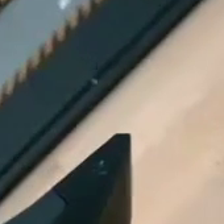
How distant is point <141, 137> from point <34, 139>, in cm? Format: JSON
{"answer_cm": 10}
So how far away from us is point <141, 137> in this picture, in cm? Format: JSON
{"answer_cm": 36}
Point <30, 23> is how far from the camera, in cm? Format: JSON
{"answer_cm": 153}
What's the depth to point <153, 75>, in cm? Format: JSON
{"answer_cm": 37}
